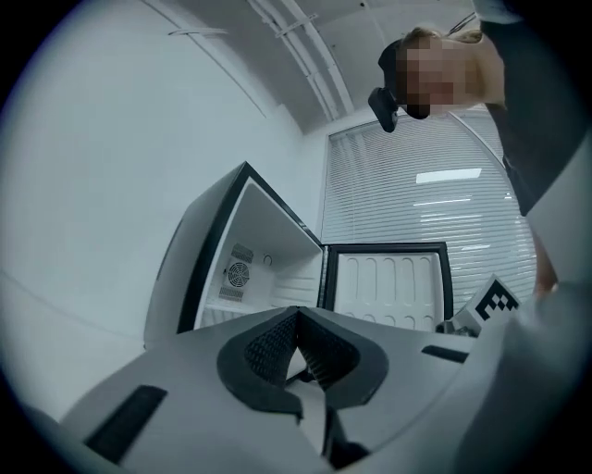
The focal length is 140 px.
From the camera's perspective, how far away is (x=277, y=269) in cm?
57.9

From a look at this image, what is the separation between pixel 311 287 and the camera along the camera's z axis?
1.565 feet

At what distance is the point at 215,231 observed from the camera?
0.19 m

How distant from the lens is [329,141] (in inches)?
42.12

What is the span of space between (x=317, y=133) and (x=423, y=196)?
1200 mm

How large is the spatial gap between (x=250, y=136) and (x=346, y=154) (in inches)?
26.19

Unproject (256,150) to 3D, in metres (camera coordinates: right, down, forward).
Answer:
(-0.239, -0.537, 0.752)

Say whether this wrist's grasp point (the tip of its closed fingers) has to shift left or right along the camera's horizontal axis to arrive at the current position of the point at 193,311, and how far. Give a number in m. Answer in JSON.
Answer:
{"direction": "left", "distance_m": 0.141}

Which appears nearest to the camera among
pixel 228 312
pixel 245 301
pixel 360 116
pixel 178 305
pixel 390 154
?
pixel 178 305

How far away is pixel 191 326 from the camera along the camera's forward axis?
0.14 m

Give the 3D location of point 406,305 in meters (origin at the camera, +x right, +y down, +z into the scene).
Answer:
(0.327, 0.200, 0.328)

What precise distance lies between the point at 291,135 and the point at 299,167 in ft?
1.28

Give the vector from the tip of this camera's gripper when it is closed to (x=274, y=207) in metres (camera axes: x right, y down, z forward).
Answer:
(-0.059, -0.125, 0.209)

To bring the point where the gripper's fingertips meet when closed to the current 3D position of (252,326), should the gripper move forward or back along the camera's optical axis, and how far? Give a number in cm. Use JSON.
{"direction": "back", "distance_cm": 3.8}

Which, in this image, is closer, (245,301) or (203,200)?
(203,200)

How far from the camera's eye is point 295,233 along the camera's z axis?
1.363 ft

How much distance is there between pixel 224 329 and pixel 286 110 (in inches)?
68.19

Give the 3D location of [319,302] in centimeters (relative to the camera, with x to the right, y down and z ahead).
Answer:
(7.9, 21.5, 44.5)

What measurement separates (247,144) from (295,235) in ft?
2.15

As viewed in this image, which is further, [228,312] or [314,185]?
[314,185]

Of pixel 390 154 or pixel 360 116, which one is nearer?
pixel 390 154

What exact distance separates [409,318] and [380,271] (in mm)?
170

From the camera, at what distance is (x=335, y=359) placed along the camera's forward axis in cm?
6.3

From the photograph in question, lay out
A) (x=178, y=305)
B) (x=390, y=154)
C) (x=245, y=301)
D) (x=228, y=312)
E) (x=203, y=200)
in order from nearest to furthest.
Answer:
(x=178, y=305), (x=203, y=200), (x=228, y=312), (x=245, y=301), (x=390, y=154)

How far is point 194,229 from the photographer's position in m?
0.23

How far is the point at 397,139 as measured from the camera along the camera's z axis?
2.321ft

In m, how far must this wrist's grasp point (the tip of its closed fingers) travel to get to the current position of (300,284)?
0.41
